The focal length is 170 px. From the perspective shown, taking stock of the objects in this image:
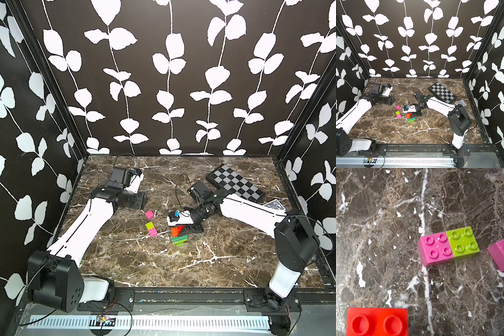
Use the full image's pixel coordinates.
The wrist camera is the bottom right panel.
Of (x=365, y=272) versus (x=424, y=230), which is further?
(x=424, y=230)

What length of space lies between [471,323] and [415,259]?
3.67 inches

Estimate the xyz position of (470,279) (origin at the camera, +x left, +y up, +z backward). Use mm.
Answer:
(-58, -31, -233)

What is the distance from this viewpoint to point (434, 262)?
212 millimetres

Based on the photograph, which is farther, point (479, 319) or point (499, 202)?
point (499, 202)

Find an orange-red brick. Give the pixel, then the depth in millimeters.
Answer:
(377, 330), 81 millimeters

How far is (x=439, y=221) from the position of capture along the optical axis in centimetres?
24.9

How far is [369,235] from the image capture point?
0.724 ft

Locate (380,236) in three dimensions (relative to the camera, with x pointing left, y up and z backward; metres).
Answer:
(0.053, 0.020, -0.224)

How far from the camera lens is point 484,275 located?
0.784ft

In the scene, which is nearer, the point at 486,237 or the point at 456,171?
the point at 486,237

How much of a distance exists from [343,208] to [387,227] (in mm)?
68

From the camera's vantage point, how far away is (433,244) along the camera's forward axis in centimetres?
21.5

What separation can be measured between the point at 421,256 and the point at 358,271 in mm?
82

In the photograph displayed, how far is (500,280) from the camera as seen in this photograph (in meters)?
0.24

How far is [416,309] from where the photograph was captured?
0.21 meters

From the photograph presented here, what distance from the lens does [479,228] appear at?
25.7 cm

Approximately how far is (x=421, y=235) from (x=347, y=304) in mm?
125
